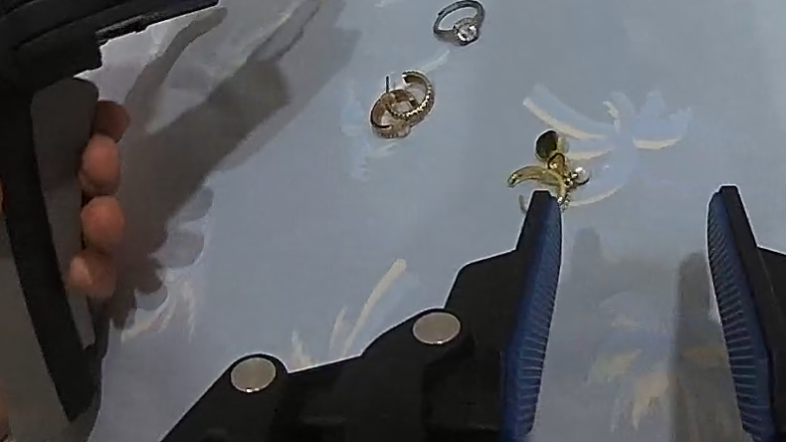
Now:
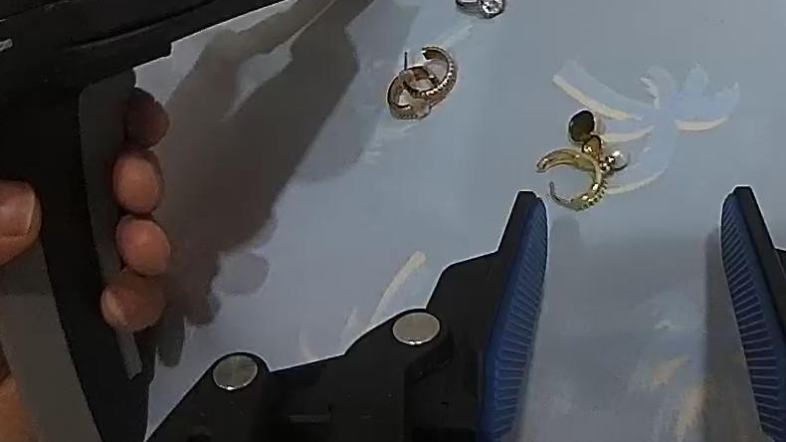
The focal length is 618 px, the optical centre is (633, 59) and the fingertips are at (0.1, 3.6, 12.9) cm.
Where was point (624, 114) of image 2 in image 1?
[587, 134]
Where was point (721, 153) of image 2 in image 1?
[674, 169]
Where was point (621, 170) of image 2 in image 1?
[583, 184]
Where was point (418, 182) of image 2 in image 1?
[400, 196]
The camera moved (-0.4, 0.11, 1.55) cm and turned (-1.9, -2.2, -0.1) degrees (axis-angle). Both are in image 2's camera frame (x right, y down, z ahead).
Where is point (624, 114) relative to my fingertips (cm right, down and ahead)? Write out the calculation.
In image 1: (587, 134)
Lens distortion: small
Without the rotation = (587, 134) rotated by (1.9, 2.2, 0.1) degrees = (611, 113)
Shift in x = 611 - 624 = -13 px
Pixels from centre = 611 - 633 = -22 px
Depth = (focal length · move right - pixels from centre · move ahead) / shift = (618 · (-0.4) - (-22) · 1.55) / (-13) = (-247.2 - (-34.1)) / (-13) = -213.1 / (-13) = 16.4 cm
Right of the camera = (x - centre x) · depth / focal length = (624 - 633) · 16.4 / 618 = -0.2 cm
Down from the camera = (y - centre y) · depth / focal length = (114 - 59) · 16.4 / 618 = 1.5 cm
From the fingertips = (right, down, depth) - fingertips = (-0.2, 1.5, 16.4) - (0.1, 3.6, 12.9) = (-0.3, -2.1, 3.5) cm
Between the fingers? no
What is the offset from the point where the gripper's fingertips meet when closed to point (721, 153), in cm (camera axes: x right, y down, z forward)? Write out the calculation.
In image 1: (674, 169)
Lens distortion: small
Without the rotation = (674, 169) rotated by (1.9, 2.2, 0.1) degrees = (697, 148)
Shift in x = 697 - 721 = -24 px
Pixels from centre = 697 - 633 = 64 px
Depth = (focal length · move right - pixels from centre · move ahead) / shift = (618 · (-0.4) - 64 · 1.55) / (-24) = (-247.2 - 99.2) / (-24) = -346.4 / (-24) = 14.4 cm
Right of the camera = (x - centre x) · depth / focal length = (721 - 633) · 14.4 / 618 = 2.1 cm
Down from the camera = (y - centre y) · depth / focal length = (153 - 59) · 14.4 / 618 = 2.2 cm
From the fingertips = (right, down, depth) - fingertips = (2.1, 2.2, 14.4) - (0.1, 3.6, 12.9) = (2.0, -1.4, 1.5) cm
Between the fingers? no
